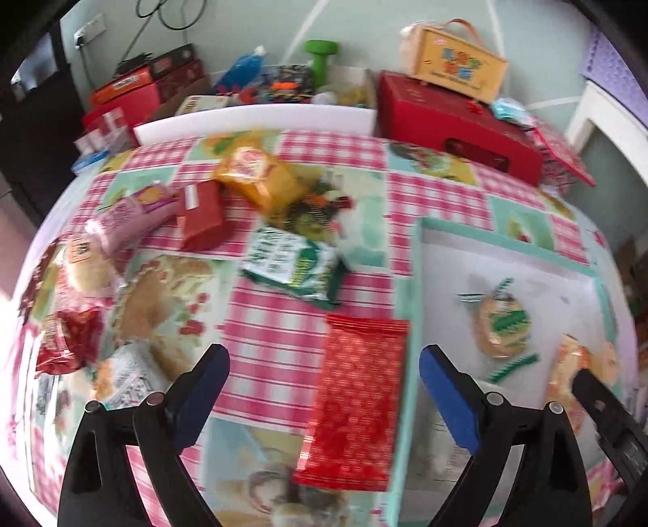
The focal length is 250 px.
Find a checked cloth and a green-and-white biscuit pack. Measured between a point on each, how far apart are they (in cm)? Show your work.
Checked cloth: pixel (267, 337), depth ≈ 16.9 cm
Green-and-white biscuit pack: pixel (296, 266), depth ≈ 16.9 cm
Gap in the image plane ≈ 5.4 cm
Depth gap = 16.9 - 16.9 = 0.0 cm
Straight-line distance = √(gap in the image plane² + depth gap²) = √(5.4² + 0.0²) = 5.4 cm
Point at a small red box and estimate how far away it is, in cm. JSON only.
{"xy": [201, 215], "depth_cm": 18.9}
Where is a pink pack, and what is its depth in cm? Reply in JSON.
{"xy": [130, 215], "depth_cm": 17.1}
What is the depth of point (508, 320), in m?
0.152
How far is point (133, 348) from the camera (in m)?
0.130
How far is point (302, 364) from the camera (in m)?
0.161
